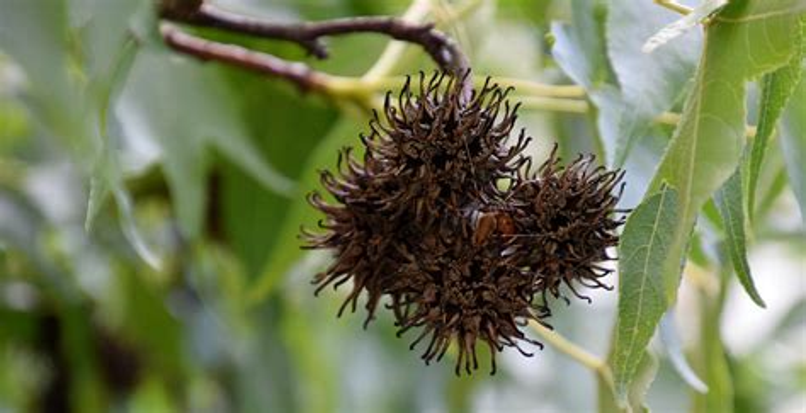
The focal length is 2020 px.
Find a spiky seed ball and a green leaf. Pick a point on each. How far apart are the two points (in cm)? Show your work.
Spiky seed ball: at (461, 220), depth: about 38.3 cm
Green leaf: at (641, 282), depth: about 36.3 cm
Difference in the image plane: about 3.4 cm
Depth difference = 38.3 - 36.3 = 2.0 cm
Distance = sqrt(difference in the image plane^2 + depth difference^2) = sqrt(3.4^2 + 2.0^2) = 3.9 cm
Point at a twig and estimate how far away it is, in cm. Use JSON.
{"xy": [242, 58], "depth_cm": 49.2}
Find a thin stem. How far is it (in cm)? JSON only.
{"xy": [585, 107], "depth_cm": 45.5}
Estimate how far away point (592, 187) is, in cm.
39.0
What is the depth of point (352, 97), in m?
0.51
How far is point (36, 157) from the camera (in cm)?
65.2
